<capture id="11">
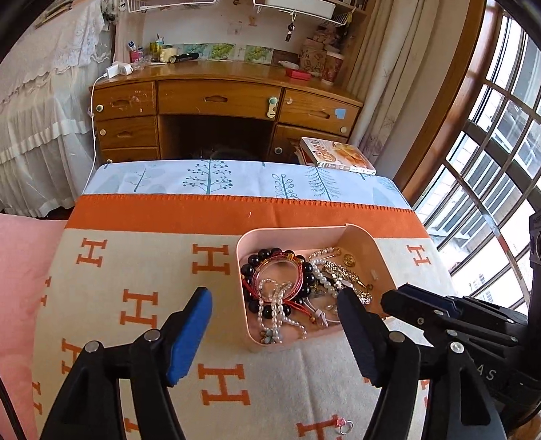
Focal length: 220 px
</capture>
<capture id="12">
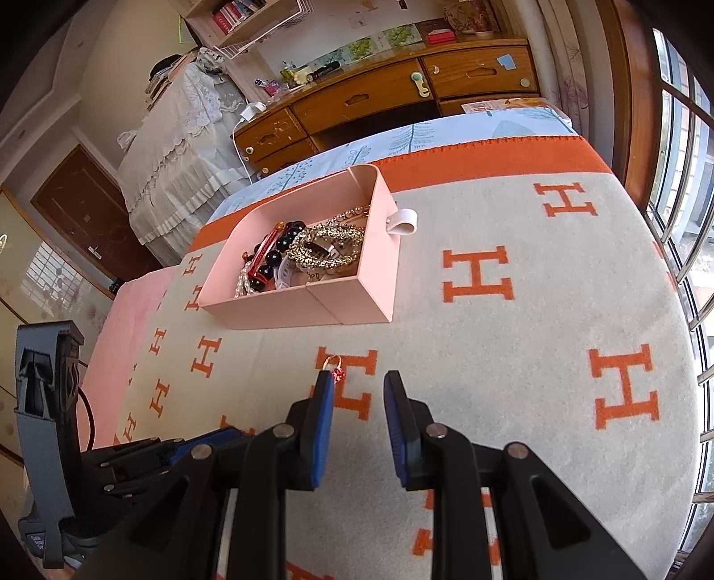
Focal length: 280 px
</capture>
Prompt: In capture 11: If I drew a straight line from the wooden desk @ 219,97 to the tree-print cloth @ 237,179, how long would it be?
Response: Roughly 57.7 cm

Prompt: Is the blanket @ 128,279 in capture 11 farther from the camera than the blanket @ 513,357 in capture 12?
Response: Yes

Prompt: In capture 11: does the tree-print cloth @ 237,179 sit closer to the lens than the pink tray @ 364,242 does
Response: No

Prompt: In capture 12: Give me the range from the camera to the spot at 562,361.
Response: Roughly 11.4 cm

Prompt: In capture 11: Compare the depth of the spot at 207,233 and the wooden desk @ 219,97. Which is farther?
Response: The wooden desk @ 219,97

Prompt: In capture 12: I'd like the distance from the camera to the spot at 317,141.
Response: Roughly 92.2 cm

